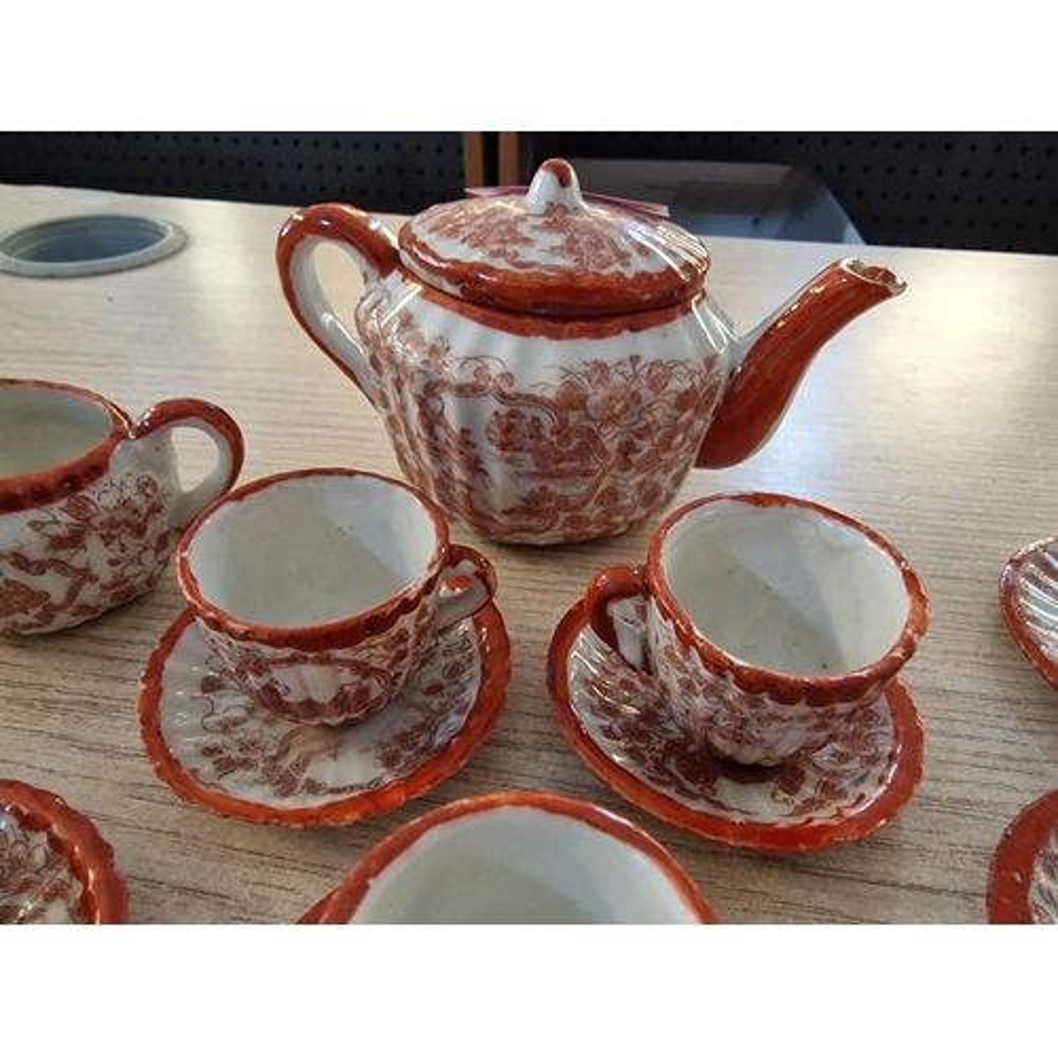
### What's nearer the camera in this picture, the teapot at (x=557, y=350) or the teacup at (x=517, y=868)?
The teacup

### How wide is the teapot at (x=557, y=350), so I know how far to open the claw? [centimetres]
13.8 centimetres

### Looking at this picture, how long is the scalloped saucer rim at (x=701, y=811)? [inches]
3.3 inches

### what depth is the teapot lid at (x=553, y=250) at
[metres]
0.339 metres

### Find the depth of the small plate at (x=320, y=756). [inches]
12.4 inches

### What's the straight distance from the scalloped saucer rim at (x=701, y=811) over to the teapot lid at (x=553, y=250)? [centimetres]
15.0 centimetres

